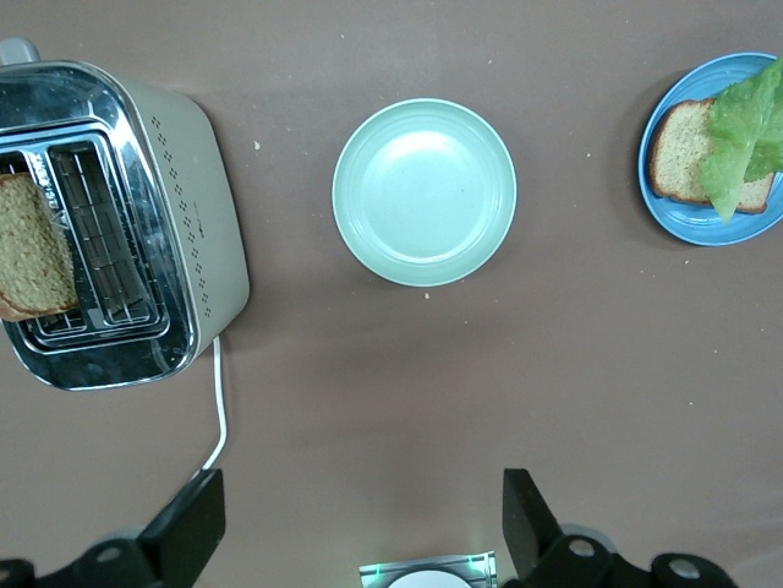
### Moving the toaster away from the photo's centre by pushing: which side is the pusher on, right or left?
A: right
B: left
A

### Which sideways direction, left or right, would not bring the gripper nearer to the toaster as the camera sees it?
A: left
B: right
B

